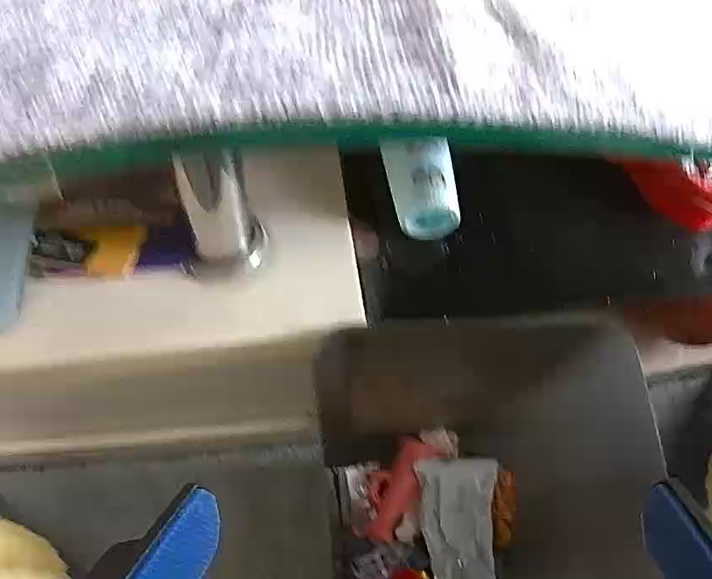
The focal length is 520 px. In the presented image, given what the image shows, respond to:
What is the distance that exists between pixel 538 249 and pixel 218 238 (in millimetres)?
207

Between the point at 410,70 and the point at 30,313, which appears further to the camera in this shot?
the point at 30,313

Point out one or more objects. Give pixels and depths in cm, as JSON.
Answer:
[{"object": "crumpled grey sheet", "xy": [458, 531], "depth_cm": 38.5}, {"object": "dark square trash bin", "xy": [629, 557], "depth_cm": 23.1}, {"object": "white shelf", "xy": [92, 335], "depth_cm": 26.9}, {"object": "grey-covered table", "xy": [262, 13], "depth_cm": 16.1}, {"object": "pink wrapper", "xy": [395, 488], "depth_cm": 40.3}]

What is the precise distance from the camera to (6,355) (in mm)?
256

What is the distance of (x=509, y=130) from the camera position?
0.476ft

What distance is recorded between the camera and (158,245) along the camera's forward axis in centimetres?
29.4

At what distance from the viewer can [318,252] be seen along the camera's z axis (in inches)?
12.20

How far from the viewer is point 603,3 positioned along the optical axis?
200 mm

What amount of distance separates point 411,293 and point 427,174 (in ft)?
0.237

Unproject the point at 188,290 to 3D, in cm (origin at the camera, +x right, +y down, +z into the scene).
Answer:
(-9.5, -0.1, 28.8)

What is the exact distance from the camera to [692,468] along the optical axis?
0.459 metres

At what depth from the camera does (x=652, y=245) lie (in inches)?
13.96

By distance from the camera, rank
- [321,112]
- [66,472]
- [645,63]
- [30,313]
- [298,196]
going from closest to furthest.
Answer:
[321,112]
[645,63]
[30,313]
[298,196]
[66,472]

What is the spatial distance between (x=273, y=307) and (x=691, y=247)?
32.5 cm

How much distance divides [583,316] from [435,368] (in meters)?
0.105

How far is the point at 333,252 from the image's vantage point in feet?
1.021

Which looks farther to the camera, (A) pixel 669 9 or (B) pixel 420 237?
(B) pixel 420 237

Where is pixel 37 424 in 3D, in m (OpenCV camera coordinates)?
(-0.260, 0.098, 0.354)
